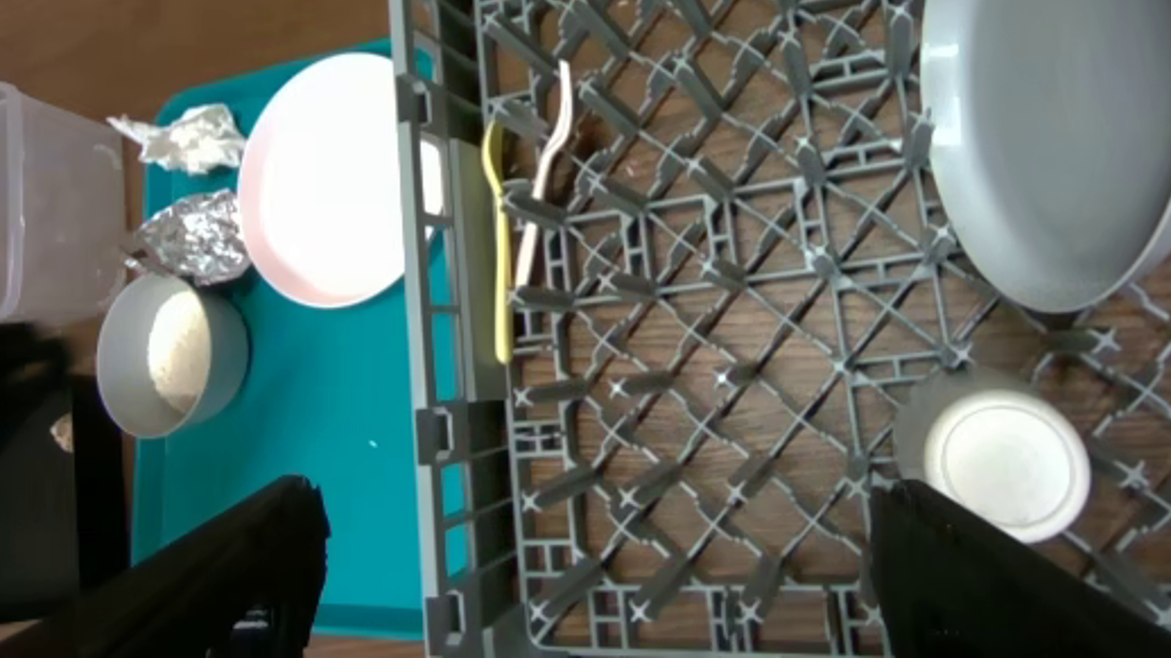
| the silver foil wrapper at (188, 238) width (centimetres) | 7 |
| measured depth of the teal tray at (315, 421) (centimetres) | 53 |
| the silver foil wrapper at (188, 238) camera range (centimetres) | 56 |
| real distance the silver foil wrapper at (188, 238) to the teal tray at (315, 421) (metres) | 0.17 |
